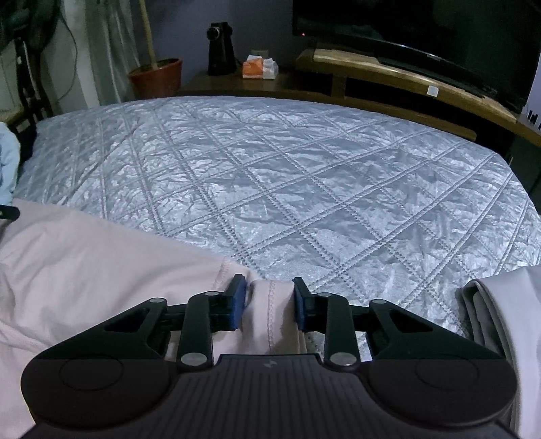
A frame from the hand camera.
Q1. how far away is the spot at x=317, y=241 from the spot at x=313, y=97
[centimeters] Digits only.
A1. 72.7

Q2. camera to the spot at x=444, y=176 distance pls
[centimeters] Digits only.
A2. 25.8

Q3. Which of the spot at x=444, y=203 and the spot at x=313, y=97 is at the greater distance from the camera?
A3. spot at x=313, y=97

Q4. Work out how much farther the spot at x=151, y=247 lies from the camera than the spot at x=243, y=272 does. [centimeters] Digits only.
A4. 3.3

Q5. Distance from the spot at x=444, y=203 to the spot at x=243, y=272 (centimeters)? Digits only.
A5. 22.4

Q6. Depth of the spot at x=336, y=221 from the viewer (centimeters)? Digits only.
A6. 21.0

